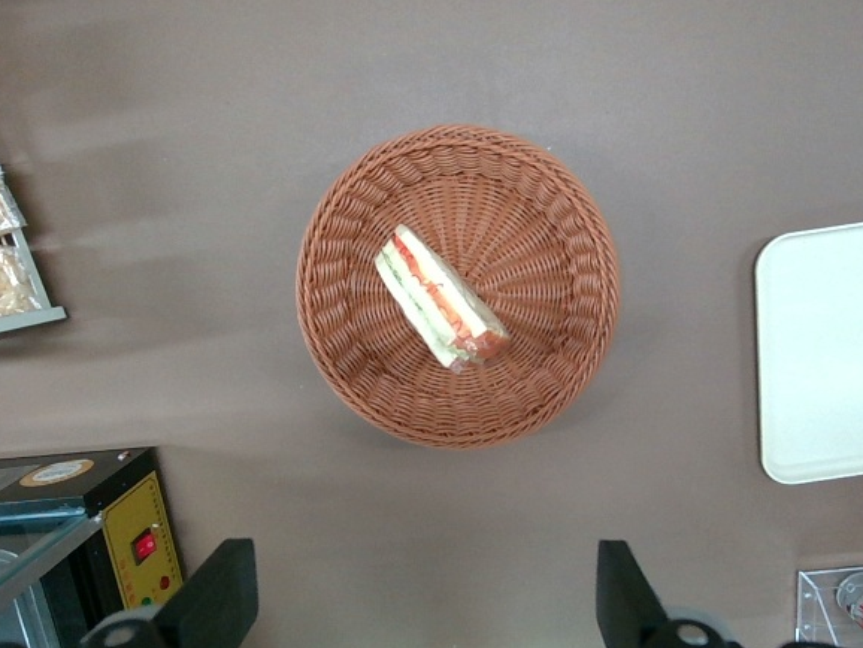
(1) Looking at this frame, how far are the fingertips from the triangular white-bread sandwich at pixel (438, 296)? Answer in cm. Tell me briefly.
Solution: Approximately 33.6 cm.
